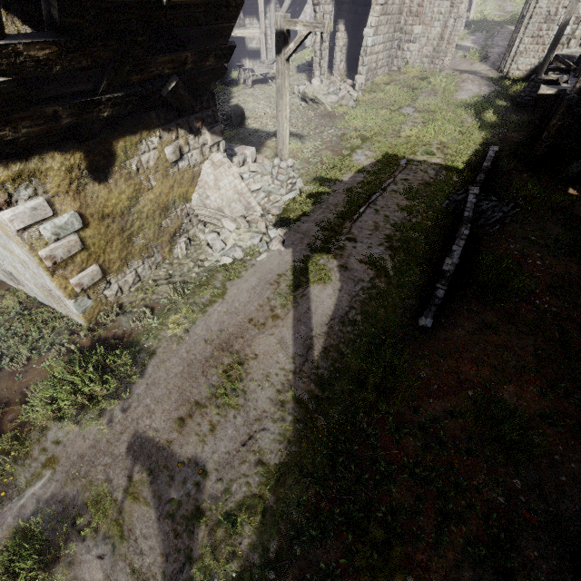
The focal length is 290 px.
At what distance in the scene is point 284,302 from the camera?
706cm

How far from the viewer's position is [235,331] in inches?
260

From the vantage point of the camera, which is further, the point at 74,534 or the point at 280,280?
the point at 280,280

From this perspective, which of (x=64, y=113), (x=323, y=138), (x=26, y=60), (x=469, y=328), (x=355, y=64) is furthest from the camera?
(x=355, y=64)

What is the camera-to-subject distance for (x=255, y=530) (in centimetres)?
428

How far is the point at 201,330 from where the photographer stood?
6.65 m

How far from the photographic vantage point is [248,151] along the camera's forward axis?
11.0 m

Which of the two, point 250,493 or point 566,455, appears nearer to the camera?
point 250,493

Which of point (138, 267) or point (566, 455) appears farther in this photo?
point (138, 267)

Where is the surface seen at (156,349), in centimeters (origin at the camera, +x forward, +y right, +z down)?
(642, -296, 131)

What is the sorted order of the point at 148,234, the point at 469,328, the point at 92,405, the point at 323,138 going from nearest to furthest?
the point at 92,405 → the point at 469,328 → the point at 148,234 → the point at 323,138

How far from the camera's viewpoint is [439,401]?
552cm

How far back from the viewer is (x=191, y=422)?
5324mm

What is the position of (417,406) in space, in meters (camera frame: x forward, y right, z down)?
(5.44, 2.37, 2.17)

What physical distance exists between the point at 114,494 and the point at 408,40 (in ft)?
86.5

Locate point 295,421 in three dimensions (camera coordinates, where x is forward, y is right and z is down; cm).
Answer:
(524, 9, 237)

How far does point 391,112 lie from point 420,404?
50.6ft

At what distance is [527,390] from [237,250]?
7326mm

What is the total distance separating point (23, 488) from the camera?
4695 mm

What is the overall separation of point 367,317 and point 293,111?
14.6 meters

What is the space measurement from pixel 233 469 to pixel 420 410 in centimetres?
350

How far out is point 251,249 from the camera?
8430 mm

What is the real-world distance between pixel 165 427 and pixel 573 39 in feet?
85.2
